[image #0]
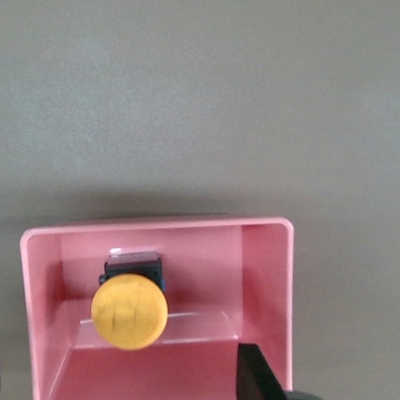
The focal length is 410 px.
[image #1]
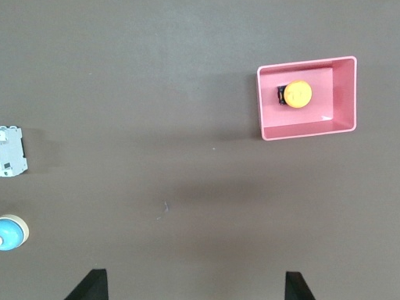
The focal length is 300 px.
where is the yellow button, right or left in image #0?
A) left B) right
A
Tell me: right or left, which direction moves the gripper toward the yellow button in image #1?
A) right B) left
A
